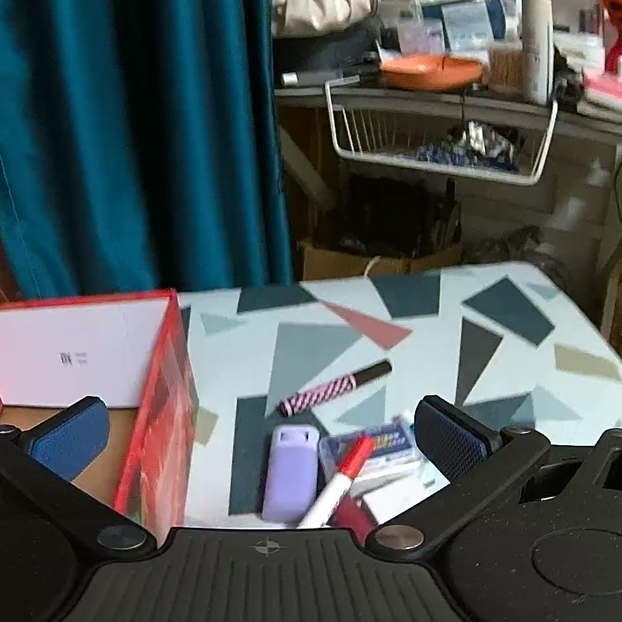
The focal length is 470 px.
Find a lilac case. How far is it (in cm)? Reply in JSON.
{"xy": [292, 475], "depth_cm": 35.7}
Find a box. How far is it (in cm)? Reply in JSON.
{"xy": [15, 364], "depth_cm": 43.7}
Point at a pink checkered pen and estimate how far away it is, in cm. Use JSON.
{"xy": [323, 393], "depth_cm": 45.1}
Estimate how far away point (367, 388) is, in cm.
46.8
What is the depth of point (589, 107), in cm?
48.6
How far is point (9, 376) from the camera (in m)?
0.442
